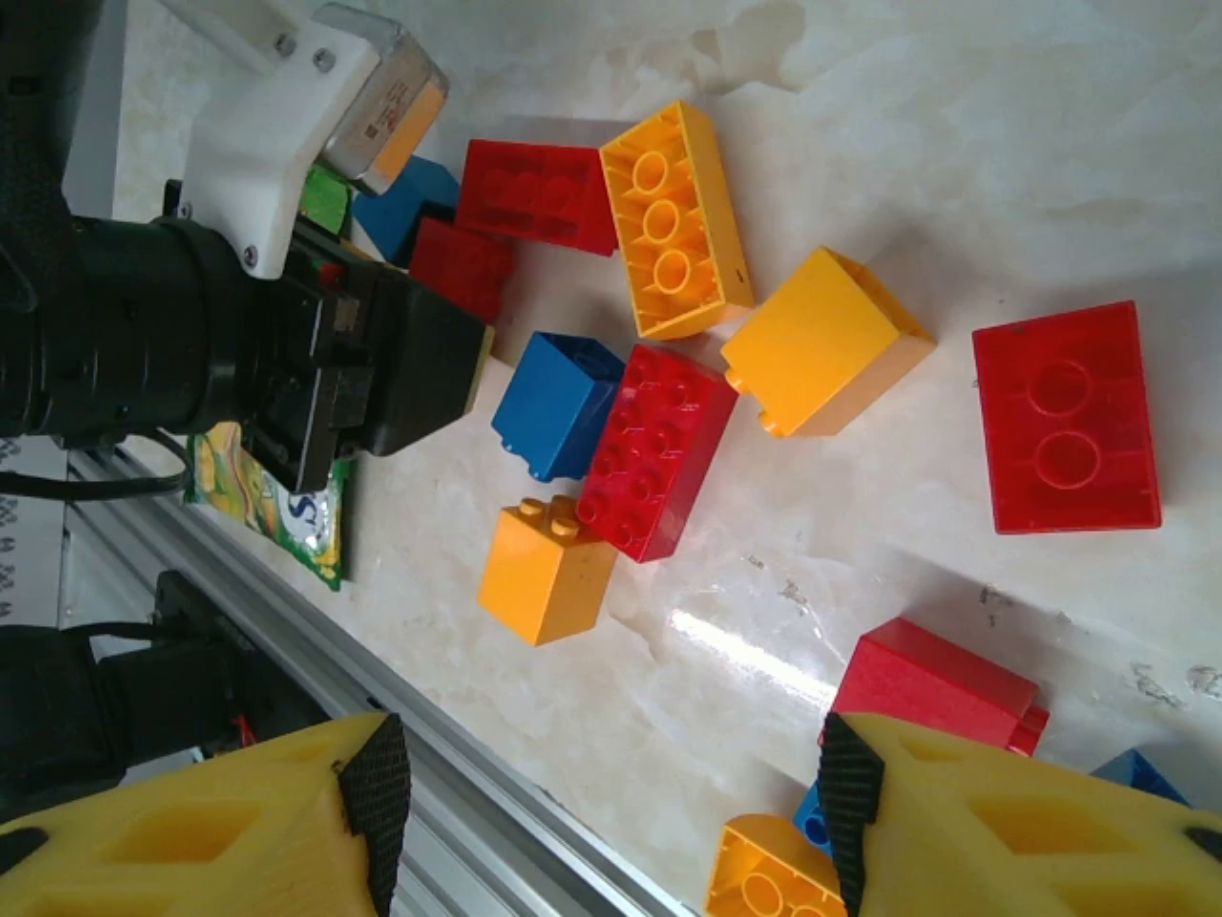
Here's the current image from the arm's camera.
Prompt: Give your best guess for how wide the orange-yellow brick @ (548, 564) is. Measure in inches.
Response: 1.7 inches

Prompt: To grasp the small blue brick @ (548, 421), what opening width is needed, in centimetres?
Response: 3.5 centimetres

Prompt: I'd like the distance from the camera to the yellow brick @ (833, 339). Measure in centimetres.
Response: 18.6 centimetres

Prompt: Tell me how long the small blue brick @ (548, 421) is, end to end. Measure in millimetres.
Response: 50 millimetres

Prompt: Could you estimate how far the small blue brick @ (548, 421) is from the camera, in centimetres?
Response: 24.6 centimetres

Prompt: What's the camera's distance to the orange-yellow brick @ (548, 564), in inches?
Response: 9.8 inches

